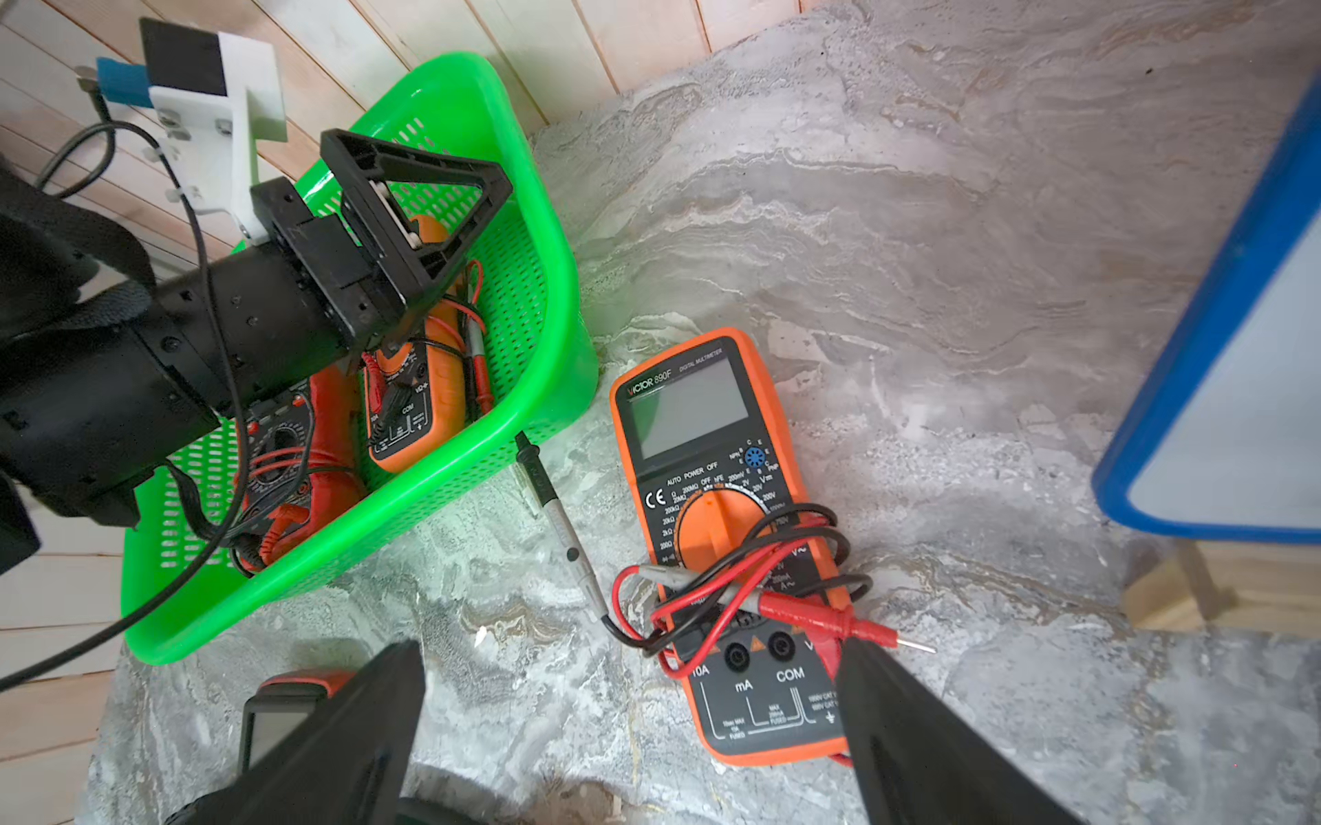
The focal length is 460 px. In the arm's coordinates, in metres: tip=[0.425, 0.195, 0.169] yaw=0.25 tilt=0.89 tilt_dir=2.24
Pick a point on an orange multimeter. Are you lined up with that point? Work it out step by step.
Orange multimeter: pixel (722, 515)
Going straight down, the gripper lands at: (753, 625)
Gap right in the picture: about -0.011 m
Gap up in the picture: about 0.041 m
Picture right, in the arm's axes = (cos(yaw), sin(yaw)) = (cos(0.25), sin(0.25)) = (0.969, 0.247)
Picture up, in the arm's axes = (-sin(yaw), cos(yaw)) = (-0.247, 0.969)
Move = gap right * picture right + gap up * picture up = -0.011 * (0.969, 0.247) + 0.041 * (-0.247, 0.969) = (-0.021, 0.037) m
Target = tip + move = (0.425, 0.195) + (-0.021, 0.037) = (0.404, 0.232) m
Length of the move = sqrt((-0.021)^2 + 0.037^2) = 0.043 m
Lined up (within 0.02 m)? 0.043 >= 0.02, so no
